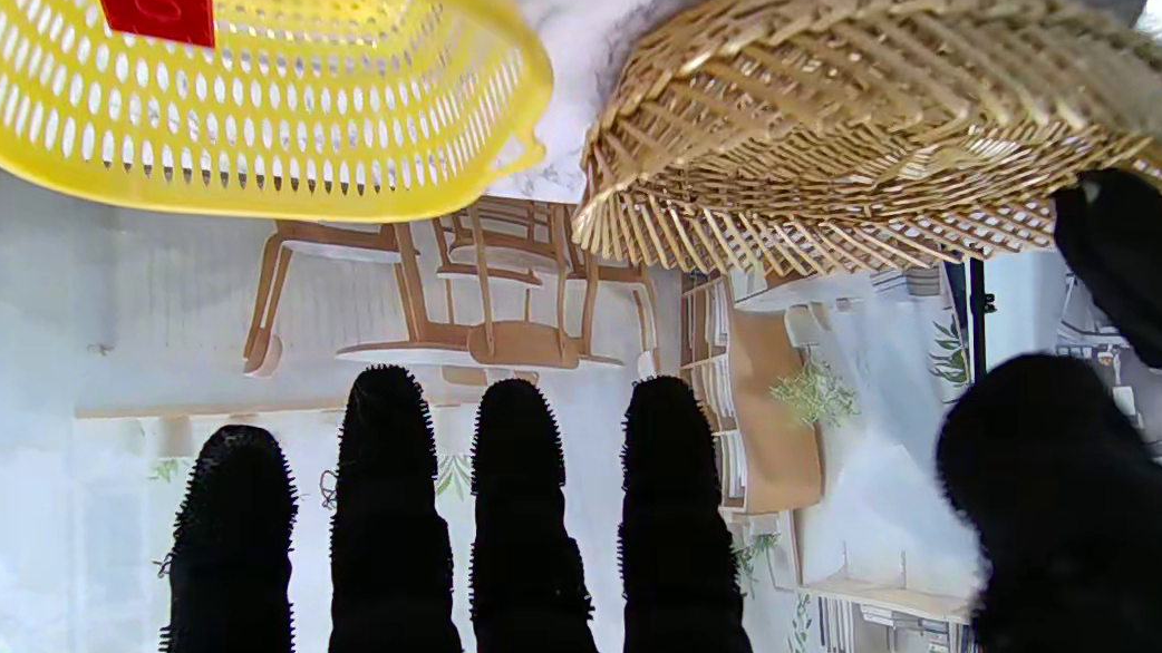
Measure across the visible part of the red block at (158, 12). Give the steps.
Actual size ~ 3.2 cm
Opposite edges: (104, 12), (212, 12)
Size in pixels = 212 - 104 = 108 px
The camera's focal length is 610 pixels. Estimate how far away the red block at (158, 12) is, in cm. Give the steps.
Depth = focal length * actual size / size in pixels = 610 * 3.2 / 108 = 18.1 cm
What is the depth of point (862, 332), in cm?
116.5
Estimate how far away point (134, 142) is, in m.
0.233
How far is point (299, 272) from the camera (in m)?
0.645
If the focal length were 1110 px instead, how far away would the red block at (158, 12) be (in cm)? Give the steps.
Depth = focal length * actual size / size in pixels = 1110 * 3.2 / 108 = 32.9 cm
